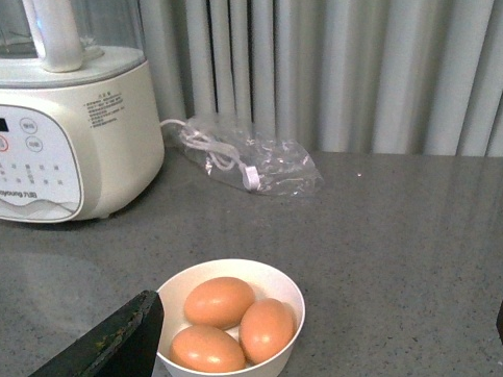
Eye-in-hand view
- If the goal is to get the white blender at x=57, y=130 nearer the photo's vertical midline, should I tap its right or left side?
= left
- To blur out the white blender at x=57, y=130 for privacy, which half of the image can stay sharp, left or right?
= right
